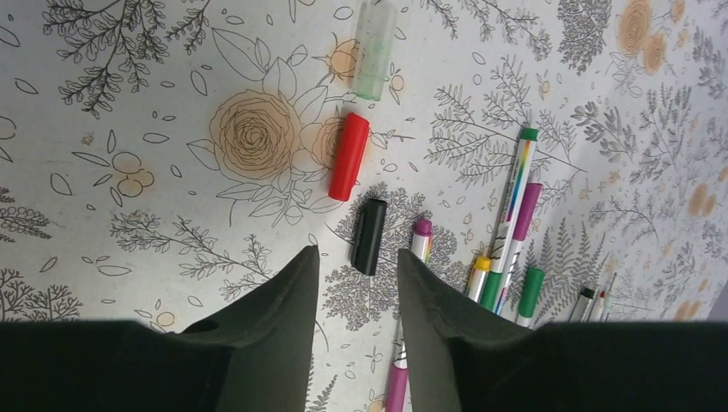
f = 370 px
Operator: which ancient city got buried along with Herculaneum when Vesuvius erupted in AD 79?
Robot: Pompeii was buried in that eruption.
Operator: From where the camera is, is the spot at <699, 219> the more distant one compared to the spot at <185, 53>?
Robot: yes
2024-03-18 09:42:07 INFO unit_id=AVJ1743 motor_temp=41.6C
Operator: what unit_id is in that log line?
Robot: The unit_id is AVJ1743.
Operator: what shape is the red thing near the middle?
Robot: Roughly a short cylinder
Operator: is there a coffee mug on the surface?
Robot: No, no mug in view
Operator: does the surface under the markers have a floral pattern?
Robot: Yes, it's printed with flowers and leafy sprigs.
